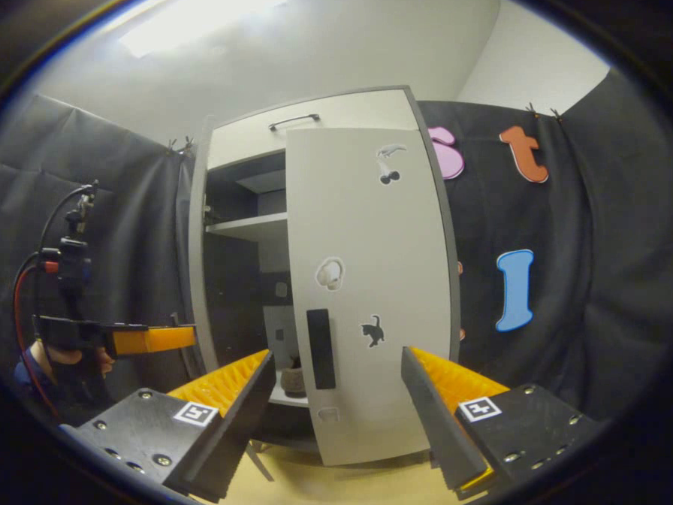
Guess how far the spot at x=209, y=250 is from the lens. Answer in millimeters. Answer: 505 mm
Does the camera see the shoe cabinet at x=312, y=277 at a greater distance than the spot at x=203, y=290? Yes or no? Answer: no
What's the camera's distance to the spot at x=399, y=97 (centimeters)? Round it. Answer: 41 cm
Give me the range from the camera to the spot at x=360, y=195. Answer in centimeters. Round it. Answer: 37 cm
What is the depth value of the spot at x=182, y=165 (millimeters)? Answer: 753 mm
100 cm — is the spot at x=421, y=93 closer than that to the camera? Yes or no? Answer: no
